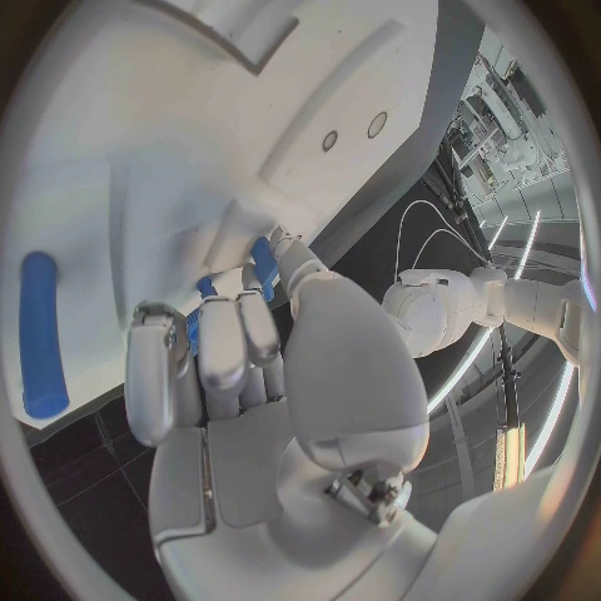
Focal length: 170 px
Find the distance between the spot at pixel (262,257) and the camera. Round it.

Approximately 0.13 meters.

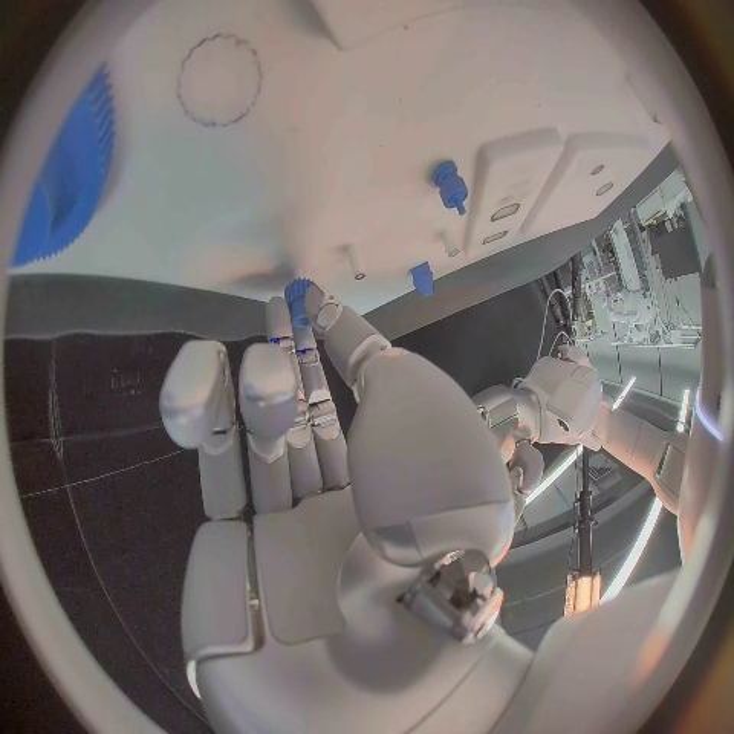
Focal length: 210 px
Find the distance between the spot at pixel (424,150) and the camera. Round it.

Approximately 0.07 meters.

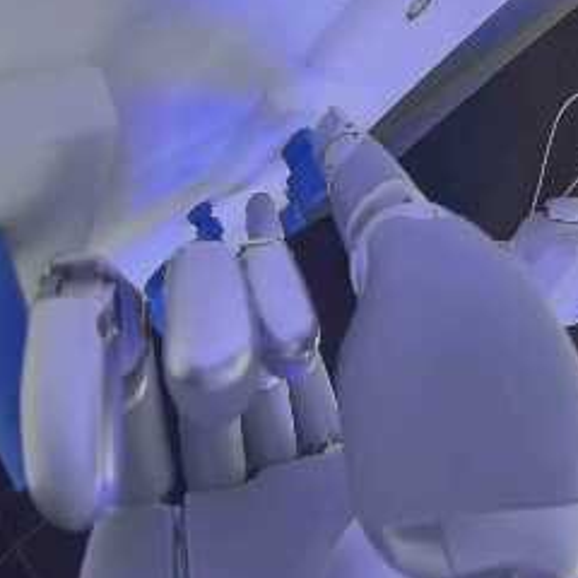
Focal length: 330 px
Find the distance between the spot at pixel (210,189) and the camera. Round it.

Approximately 0.16 meters.

